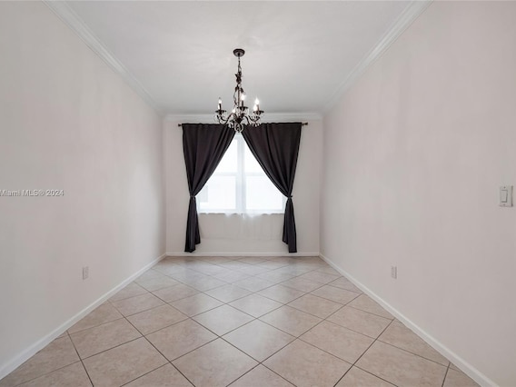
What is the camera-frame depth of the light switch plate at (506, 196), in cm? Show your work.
Opposite edges: (506, 185), (506, 207)
Actual size parallel to the image plane ≈ 11.4 cm
Apparent size = 207 - 185 = 22 px
Focal length ≈ 260 px
Depth = focal length * actual size / apparent size = 260 * 11.4 / 22 = 134.7 cm
